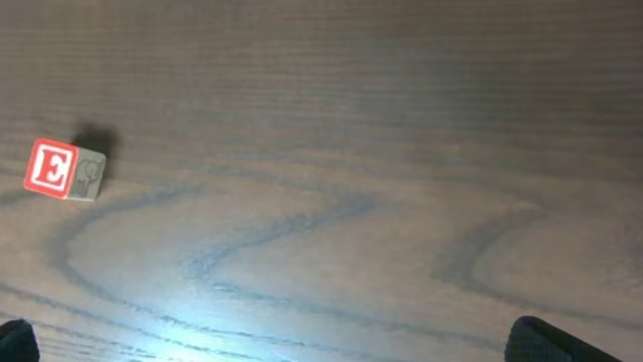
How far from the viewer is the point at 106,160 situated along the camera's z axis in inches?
11.26

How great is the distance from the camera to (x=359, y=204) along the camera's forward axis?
26.7 centimetres

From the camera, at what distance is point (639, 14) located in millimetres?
259

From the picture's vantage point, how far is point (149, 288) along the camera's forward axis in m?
0.276

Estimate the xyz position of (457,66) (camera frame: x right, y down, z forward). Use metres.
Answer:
(0.072, -0.061, 0.267)

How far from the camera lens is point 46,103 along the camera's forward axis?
29.4cm

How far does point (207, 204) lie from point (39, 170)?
0.097 metres

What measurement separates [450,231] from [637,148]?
0.097 m

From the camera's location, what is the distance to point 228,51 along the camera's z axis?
11.15 inches

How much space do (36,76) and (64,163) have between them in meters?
0.084

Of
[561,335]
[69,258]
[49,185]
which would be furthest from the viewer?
[69,258]

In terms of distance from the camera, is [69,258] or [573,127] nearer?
[573,127]

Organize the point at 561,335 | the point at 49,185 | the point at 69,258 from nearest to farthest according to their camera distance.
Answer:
the point at 561,335
the point at 49,185
the point at 69,258

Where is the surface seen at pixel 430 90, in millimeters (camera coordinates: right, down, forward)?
(58, -49, 268)

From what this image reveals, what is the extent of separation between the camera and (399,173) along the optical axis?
26.6 cm

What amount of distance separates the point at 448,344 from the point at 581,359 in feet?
0.615

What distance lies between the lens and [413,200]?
0.264 meters

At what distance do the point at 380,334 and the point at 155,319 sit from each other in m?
0.129

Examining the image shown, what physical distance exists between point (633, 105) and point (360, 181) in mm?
138

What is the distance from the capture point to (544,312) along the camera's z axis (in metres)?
0.253

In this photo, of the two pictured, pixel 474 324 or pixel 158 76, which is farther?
pixel 158 76

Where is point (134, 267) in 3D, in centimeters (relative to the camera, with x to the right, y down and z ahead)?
(-11.2, 5.2, 27.9)
